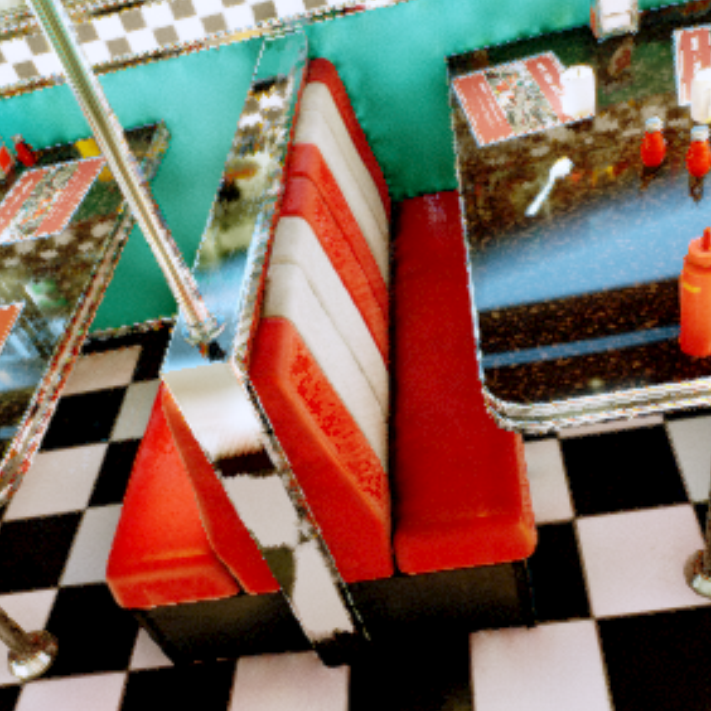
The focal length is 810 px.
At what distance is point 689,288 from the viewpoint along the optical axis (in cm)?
134

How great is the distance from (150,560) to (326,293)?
794mm

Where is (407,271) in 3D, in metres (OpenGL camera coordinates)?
(0.17, 0.26, -2.68)

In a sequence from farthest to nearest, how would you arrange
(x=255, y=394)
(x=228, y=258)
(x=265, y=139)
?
1. (x=265, y=139)
2. (x=228, y=258)
3. (x=255, y=394)

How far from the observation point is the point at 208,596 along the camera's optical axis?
202 cm

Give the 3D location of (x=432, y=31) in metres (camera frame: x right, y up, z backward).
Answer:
(0.26, 1.03, -2.72)

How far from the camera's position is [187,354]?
1.50m

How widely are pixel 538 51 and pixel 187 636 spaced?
204 cm

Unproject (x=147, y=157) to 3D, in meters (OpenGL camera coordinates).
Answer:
(-0.67, 0.62, -2.73)

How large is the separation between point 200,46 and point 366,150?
0.63 m

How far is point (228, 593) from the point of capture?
2013 millimetres

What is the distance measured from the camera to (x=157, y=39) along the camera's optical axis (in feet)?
9.11

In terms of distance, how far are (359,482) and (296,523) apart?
163mm

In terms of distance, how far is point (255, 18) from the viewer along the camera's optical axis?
2722 mm

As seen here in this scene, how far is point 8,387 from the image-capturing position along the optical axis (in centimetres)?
190

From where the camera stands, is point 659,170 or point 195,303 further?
point 659,170

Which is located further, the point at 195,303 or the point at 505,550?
the point at 505,550

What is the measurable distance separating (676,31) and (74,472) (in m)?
2.51

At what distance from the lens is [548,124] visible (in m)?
2.22

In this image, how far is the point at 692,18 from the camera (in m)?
2.50

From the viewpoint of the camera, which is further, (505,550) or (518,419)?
(505,550)

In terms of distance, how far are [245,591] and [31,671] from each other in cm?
84

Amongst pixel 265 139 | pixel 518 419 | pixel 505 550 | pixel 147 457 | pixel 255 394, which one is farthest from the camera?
pixel 147 457
